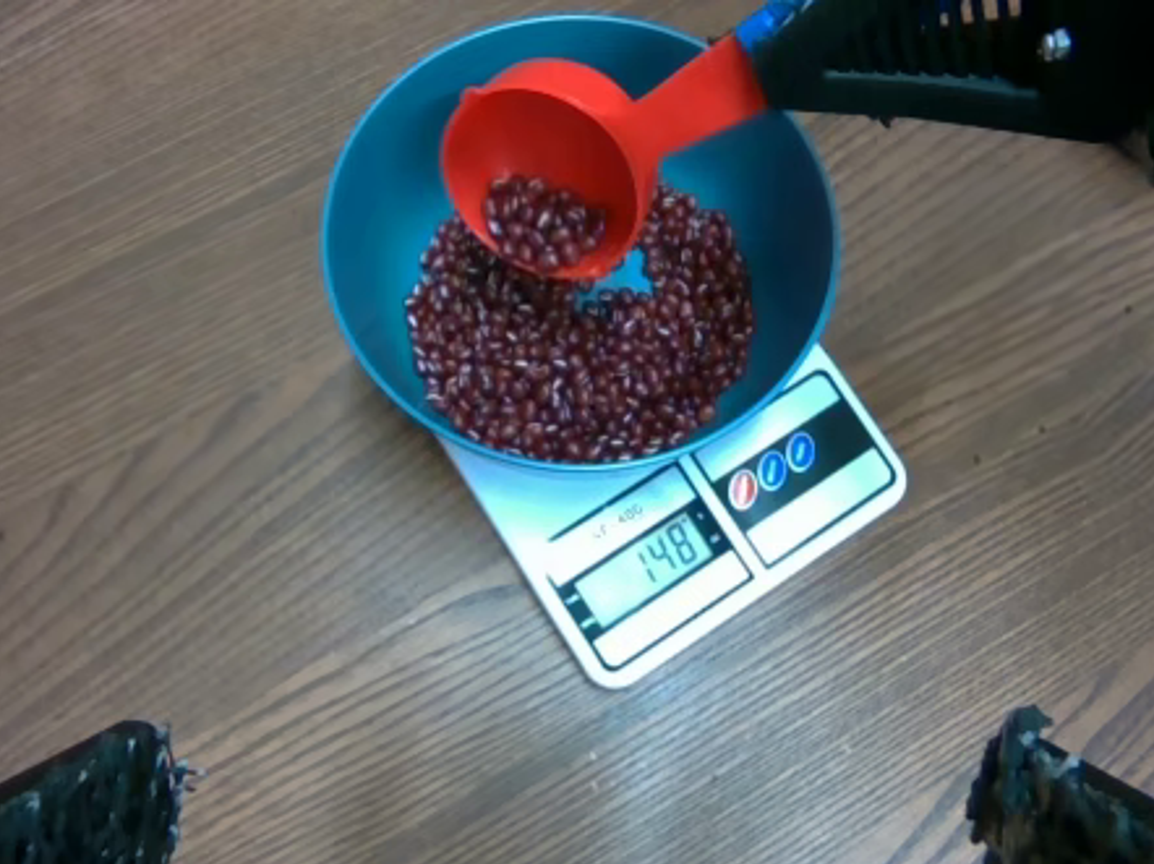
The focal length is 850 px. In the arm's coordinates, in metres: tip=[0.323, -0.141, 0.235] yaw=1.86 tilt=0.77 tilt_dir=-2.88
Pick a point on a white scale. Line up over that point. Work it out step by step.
White scale: at (651, 549)
Where the gripper would land: (570, 756)
Error right in the picture ≈ 0.030 m
Error up in the picture ≈ 0.078 m
Picture right, in the arm's axes = (cos(yaw), sin(yaw)) = (cos(1.86), sin(1.86)) = (-0.285, 0.958)
Picture up, in the arm's axes = (-sin(yaw), cos(yaw)) = (-0.958, -0.285)
Move = error right × picture right + error up × picture up = 0.030 × (-0.285, 0.958) + 0.078 × (-0.958, -0.285) = (-0.083, 0.007) m
Target = tip + move = (0.323, -0.141) + (-0.083, 0.007) = (0.240, -0.134) m
Distance to move = √((-0.083)² + 0.007²) = 0.083 m
Lined up before moving (within 0.02 m)? 0.083 ≥ 0.02, so no
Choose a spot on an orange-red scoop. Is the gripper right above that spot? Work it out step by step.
Orange-red scoop: at (552, 126)
Where the gripper would land: (570, 756)
Error right in the picture ≈ -0.008 m
Error up in the picture ≈ 0.169 m
Picture right, in the arm's axes = (cos(yaw), sin(yaw)) = (cos(1.86), sin(1.86)) = (-0.285, 0.958)
Picture up, in the arm's axes = (-sin(yaw), cos(yaw)) = (-0.958, -0.285)
Move = error right × picture right + error up × picture up = -0.008 × (-0.285, 0.958) + 0.169 × (-0.958, -0.285) = (-0.160, -0.056) m
Target = tip + move = (0.323, -0.141) + (-0.160, -0.056) = (0.163, -0.197) m
Distance to move = √((-0.160)² + (-0.056)²) = 0.170 m
Lined up (within 0.02 m)? 0.170 ≥ 0.02, so no
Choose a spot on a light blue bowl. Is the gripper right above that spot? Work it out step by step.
Light blue bowl: at (750, 170)
Where the gripper would land: (570, 756)
Error right in the picture ≈ 0.064 m
Error up in the picture ≈ 0.208 m
Picture right, in the arm's axes = (cos(yaw), sin(yaw)) = (cos(1.86), sin(1.86)) = (-0.285, 0.958)
Picture up, in the arm's axes = (-sin(yaw), cos(yaw)) = (-0.958, -0.285)
Move = error right × picture right + error up × picture up = 0.064 × (-0.285, 0.958) + 0.208 × (-0.958, -0.285) = (-0.218, 0.002) m
Target = tip + move = (0.323, -0.141) + (-0.218, 0.002) = (0.105, -0.139) m
Distance to move = √((-0.218)² + 0.002²) = 0.218 m
Lined up (within 0.02 m)? 0.218 ≥ 0.02, so no
